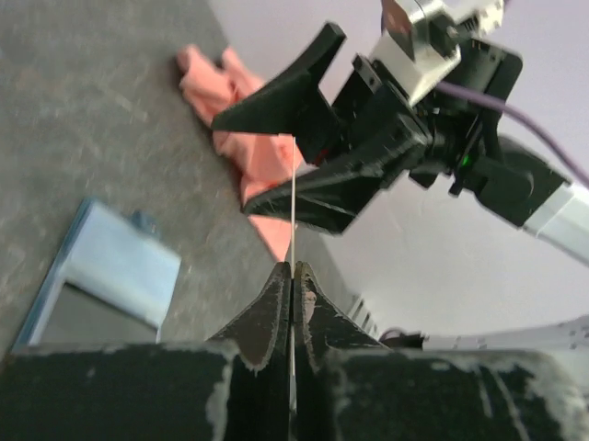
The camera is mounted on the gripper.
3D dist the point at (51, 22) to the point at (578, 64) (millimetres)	711
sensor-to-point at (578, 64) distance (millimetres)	605
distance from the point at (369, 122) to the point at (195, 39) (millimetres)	482
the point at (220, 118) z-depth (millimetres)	311
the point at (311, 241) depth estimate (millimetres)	723
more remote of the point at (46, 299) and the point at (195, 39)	point at (195, 39)
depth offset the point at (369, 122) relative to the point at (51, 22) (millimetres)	-106
